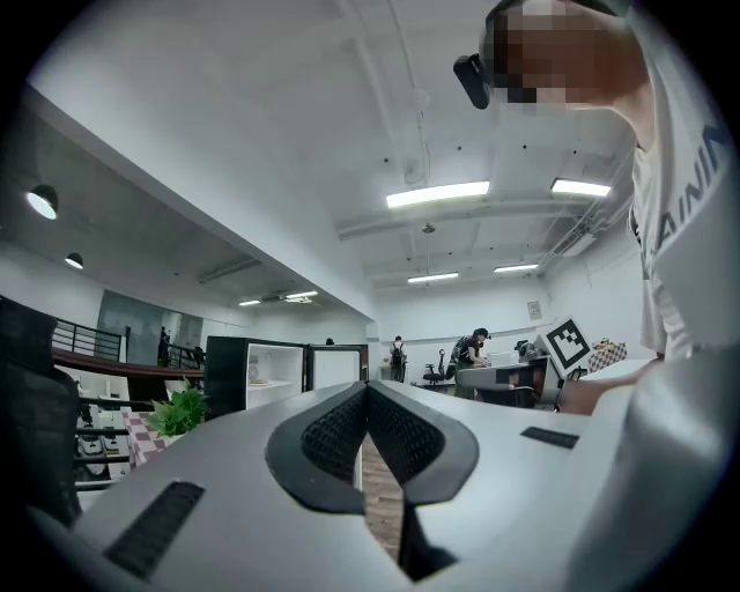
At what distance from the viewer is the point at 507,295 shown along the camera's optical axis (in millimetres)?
4577

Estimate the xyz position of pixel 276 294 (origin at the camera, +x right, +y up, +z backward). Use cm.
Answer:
(-280.1, 11.7, -520.4)

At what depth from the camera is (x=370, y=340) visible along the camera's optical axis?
525.5cm

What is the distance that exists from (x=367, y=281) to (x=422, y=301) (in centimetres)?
183.5

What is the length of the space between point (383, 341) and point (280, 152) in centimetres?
502.3

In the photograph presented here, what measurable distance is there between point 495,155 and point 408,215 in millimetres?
1729

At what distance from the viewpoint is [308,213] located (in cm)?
243.4

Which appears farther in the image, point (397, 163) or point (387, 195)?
point (397, 163)

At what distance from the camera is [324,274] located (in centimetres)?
279.4

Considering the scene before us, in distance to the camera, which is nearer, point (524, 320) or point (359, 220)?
point (359, 220)

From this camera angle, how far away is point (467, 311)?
4.798m

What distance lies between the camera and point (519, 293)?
14.678 feet

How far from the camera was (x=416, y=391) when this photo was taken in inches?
3.41

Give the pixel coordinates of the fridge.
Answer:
[249, 374]

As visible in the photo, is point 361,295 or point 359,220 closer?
point 359,220

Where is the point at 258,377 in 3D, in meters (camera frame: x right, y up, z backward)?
(-0.592, -0.442, -0.834)

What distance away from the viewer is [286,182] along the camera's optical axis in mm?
1950

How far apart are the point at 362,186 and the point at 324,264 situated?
141.0cm
